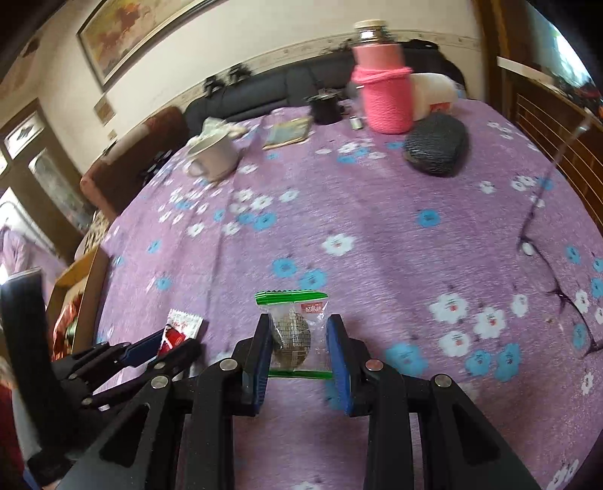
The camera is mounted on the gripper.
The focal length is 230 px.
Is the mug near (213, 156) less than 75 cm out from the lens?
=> yep
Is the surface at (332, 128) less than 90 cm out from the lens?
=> yep
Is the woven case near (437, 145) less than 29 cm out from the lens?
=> yep
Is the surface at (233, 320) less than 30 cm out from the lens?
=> yep
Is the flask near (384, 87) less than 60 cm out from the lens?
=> yep
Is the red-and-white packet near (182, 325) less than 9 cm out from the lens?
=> nope
